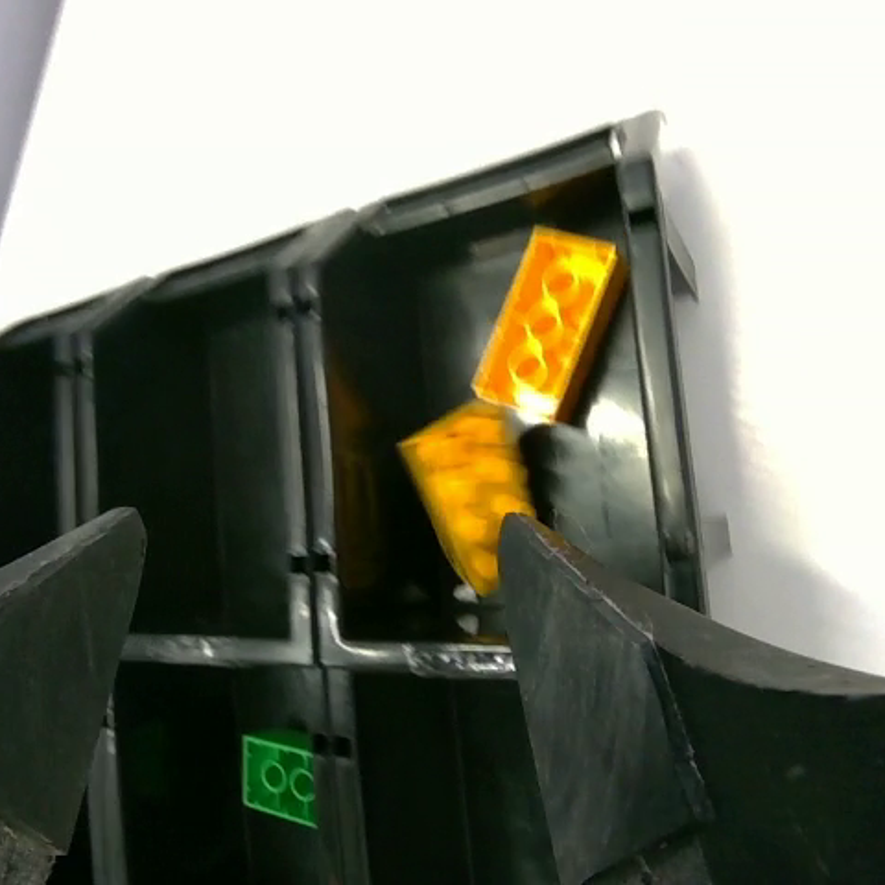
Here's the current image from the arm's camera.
**does the gripper need to shift left to line up with the stray orange brick at pixel (559, 305)
A: No B: Yes**
A

**Distance the end effector must still advance to draw even with the green block at pixel (277, 756)?**
0.6 in

**Lateral offset direction of the green block at pixel (277, 756) relative to the TCP: left or right?
A: right B: left**
B

**Estimate the distance from the camera to the stray orange brick at pixel (559, 305).
A: 4.8 in B: 10.1 in**
B

